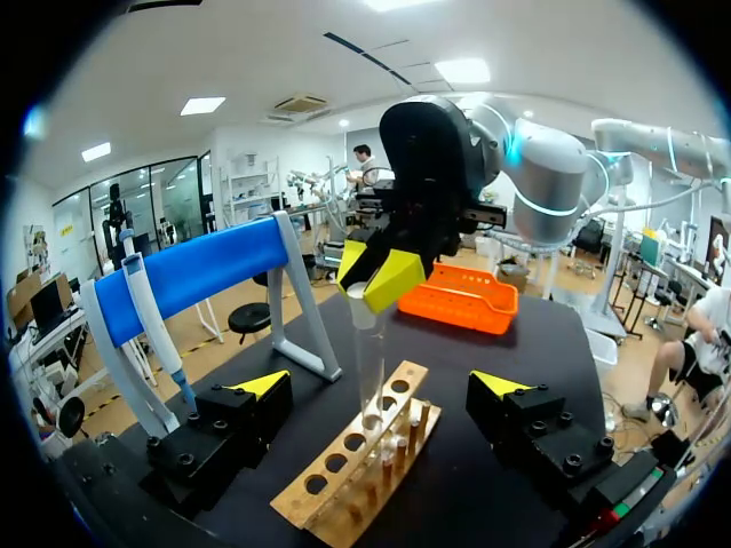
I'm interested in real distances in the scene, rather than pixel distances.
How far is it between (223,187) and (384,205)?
16.140ft

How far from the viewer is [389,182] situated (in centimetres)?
21.1

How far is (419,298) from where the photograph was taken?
534mm

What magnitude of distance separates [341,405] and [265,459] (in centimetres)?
14.5

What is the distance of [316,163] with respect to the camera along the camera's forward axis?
5.508 metres

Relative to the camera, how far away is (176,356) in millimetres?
175

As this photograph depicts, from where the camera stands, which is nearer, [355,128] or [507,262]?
[507,262]

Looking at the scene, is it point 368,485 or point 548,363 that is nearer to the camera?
point 368,485

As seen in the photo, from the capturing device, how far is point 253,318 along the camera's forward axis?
132.7 centimetres

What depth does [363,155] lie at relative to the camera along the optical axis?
300.2 centimetres

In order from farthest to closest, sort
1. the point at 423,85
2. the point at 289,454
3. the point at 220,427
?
the point at 423,85 > the point at 289,454 > the point at 220,427

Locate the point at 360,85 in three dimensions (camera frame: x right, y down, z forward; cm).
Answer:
(-10.8, -279.5, 278.8)

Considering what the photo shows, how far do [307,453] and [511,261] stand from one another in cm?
266.5

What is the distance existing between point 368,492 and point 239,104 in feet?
14.253

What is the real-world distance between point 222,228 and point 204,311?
264.7cm

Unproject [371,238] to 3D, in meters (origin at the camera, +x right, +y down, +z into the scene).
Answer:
(0.004, -0.025, 0.172)

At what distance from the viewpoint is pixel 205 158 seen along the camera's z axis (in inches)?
161.62

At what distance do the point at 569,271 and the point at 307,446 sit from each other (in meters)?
4.032

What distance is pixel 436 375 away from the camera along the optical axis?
37.6cm

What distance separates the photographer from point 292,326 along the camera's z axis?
1.760 ft

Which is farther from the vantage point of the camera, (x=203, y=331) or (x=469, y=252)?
(x=469, y=252)

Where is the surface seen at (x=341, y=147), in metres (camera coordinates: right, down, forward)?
(-0.691, -3.501, 6.025)

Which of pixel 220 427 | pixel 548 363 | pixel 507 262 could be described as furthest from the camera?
pixel 507 262
